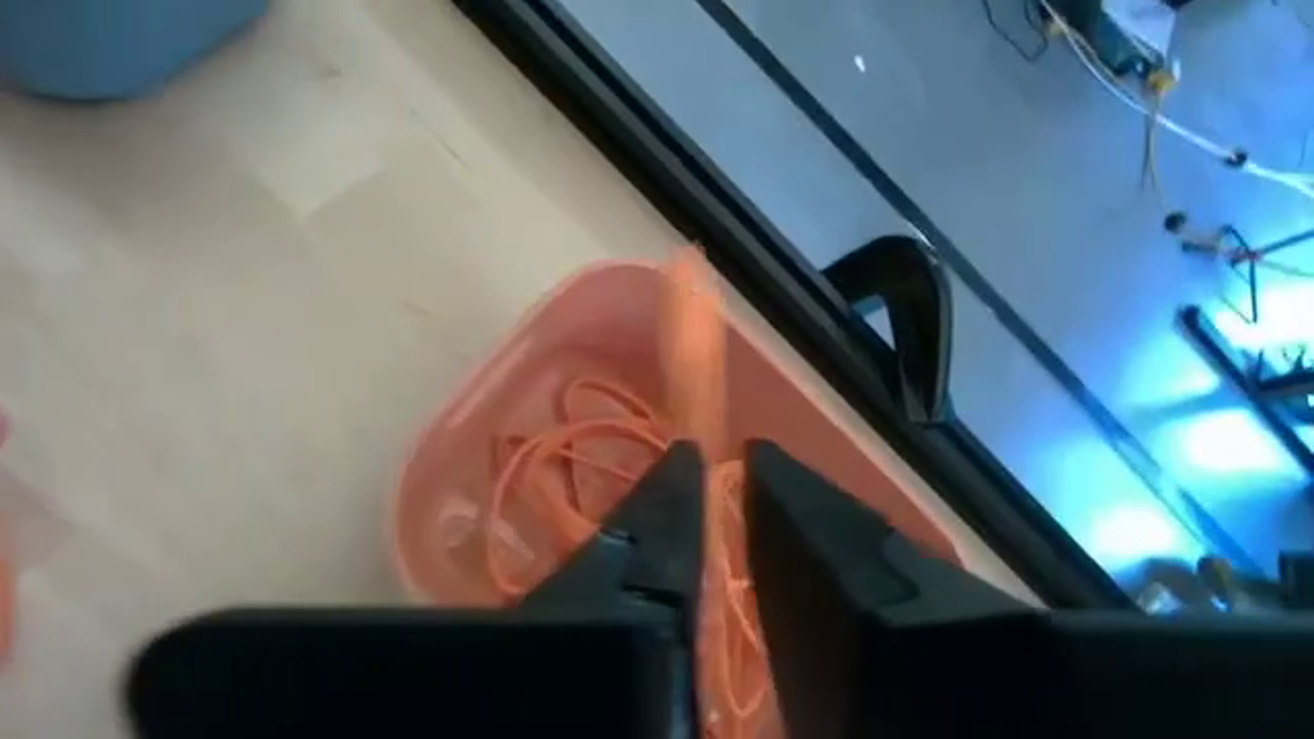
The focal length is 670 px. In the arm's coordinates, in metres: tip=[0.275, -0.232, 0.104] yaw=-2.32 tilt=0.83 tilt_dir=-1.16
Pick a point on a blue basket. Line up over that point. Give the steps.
Blue basket: pixel (89, 50)
Going straight down, the gripper lands at: (544, 553)
Gap right in the picture ≈ -0.133 m
Gap up in the picture ≈ 0.112 m
Picture right, in the arm's axes = (cos(yaw), sin(yaw)) = (cos(-2.32), sin(-2.32)) = (-0.681, -0.732)
Picture up, in the arm's axes = (-sin(yaw), cos(yaw)) = (0.732, -0.681)
Move = gap right · picture right + gap up · picture up = -0.133 · (-0.681, -0.732) + 0.112 · (0.732, -0.681) = (0.173, 0.021) m
Goal = tip + move = (0.275, -0.232) + (0.173, 0.021) = (0.448, -0.211) m
Distance to move = √(0.173² + 0.021²) = 0.174 m
Already lined up (within 0.02 m)? 0.174 ≥ 0.02, so no
